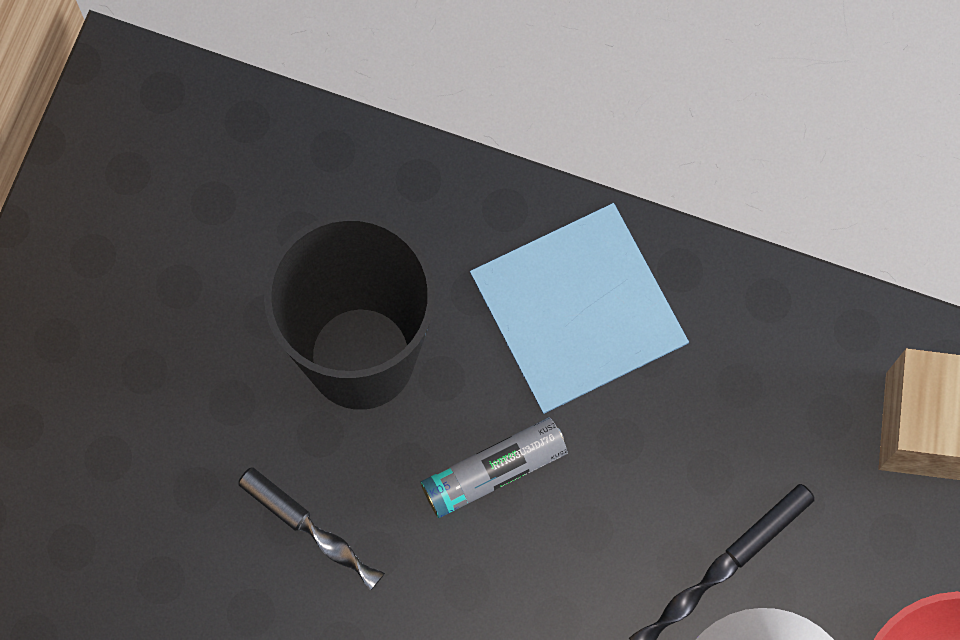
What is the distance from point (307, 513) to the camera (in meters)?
0.950

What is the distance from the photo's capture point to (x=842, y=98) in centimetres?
194.1

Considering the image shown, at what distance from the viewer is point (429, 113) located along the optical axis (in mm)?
1934

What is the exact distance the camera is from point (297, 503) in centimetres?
95.2

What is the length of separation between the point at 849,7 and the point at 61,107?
43.79 inches

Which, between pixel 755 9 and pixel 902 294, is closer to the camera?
pixel 902 294

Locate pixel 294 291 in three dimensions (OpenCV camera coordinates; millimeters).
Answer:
(-79, -12, 916)

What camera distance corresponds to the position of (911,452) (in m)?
0.925

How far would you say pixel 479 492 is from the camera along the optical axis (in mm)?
948

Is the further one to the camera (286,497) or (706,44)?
(706,44)

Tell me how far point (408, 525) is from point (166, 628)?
0.381 feet

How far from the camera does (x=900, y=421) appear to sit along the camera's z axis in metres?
0.926

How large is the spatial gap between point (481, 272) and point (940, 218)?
3.329ft

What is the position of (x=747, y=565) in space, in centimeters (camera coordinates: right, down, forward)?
(11.9, 11.0, 95.4)

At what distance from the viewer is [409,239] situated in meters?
0.884

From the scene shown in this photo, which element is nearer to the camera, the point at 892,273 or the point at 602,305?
the point at 602,305

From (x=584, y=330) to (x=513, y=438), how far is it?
64mm

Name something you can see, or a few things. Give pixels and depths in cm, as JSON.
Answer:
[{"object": "battery", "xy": [494, 467], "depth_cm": 94.6}]
